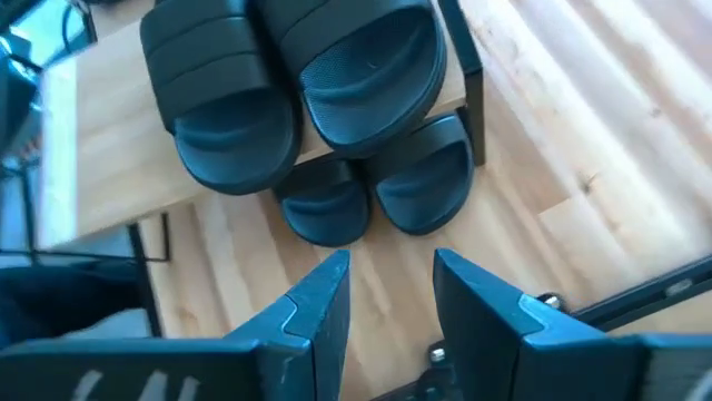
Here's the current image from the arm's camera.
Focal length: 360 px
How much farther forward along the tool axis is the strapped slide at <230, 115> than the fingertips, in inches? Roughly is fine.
The strapped slide at <230, 115> is 7 inches ahead.
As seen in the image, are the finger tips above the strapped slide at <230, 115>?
No.
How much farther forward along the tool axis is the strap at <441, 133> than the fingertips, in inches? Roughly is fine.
The strap at <441, 133> is 9 inches ahead.
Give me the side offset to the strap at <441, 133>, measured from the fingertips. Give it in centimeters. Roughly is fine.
Probably 6 centimeters right.
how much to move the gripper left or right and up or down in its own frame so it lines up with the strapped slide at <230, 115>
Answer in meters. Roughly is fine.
Move 0.11 meters left and 0.02 meters up.
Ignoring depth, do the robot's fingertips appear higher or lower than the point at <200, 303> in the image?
The robot's fingertips are higher in the image.
